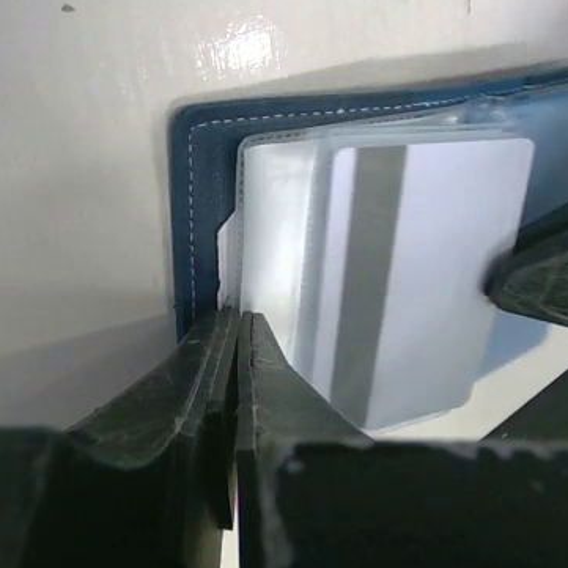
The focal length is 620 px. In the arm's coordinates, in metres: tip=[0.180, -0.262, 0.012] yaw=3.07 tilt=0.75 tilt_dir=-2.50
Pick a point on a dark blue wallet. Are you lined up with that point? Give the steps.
Dark blue wallet: pixel (206, 131)
Spot straight below the gripper: (225, 308)
Offset right in the picture: about -0.005 m
Offset up in the picture: about 0.046 m
Picture right, in the arm's axes = (cos(yaw), sin(yaw)) = (cos(3.07), sin(3.07)) = (-0.997, 0.072)
Picture up, in the arm's axes = (-sin(yaw), cos(yaw)) = (-0.072, -0.997)
Move = offset right * picture right + offset up * picture up = -0.005 * (-0.997, 0.072) + 0.046 * (-0.072, -0.997) = (0.002, -0.046) m
Goal = tip + move = (0.180, -0.262) + (0.002, -0.046) = (0.182, -0.308) m
Distance to move = sqrt(0.002^2 + (-0.046)^2) = 0.046 m
Lined up (within 0.02 m)? 0.046 >= 0.02, so no
